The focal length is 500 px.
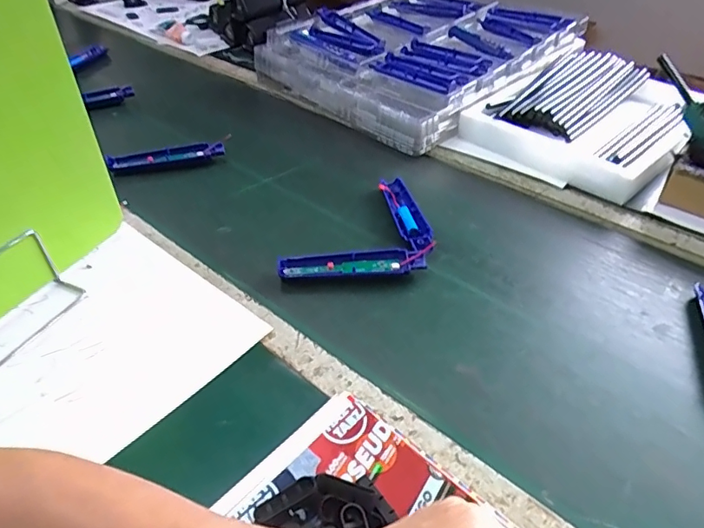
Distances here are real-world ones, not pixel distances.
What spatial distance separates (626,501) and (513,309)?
214mm

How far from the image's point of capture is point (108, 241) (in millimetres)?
628

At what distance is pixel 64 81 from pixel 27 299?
13.71 inches

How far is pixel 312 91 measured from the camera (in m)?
0.93

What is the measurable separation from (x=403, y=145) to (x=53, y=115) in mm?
567

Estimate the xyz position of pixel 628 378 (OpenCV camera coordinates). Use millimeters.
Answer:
(273, 113, 498)

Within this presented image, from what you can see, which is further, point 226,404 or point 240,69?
point 240,69

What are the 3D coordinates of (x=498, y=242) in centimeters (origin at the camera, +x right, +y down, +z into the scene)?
(19.1, -2.8, 65.4)

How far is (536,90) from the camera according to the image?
87.6cm

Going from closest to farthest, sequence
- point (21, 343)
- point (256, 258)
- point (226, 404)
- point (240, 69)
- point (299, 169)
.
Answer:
point (226, 404) → point (21, 343) → point (256, 258) → point (299, 169) → point (240, 69)

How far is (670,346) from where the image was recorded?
0.53m

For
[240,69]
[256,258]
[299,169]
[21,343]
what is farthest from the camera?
[240,69]

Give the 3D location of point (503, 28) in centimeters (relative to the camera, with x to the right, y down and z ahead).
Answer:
(34.6, -53.7, 114.7)

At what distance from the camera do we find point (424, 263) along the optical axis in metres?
0.60

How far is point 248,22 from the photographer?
1182 mm

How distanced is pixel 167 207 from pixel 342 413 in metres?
0.56

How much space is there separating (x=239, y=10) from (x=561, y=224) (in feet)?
2.91

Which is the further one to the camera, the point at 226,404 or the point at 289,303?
the point at 289,303

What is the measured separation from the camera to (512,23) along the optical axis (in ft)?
3.77

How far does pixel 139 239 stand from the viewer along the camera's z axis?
65.1 centimetres

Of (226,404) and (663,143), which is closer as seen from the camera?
(226,404)

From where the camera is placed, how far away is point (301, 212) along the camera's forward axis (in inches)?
27.29

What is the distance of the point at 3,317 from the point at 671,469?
2.176 feet
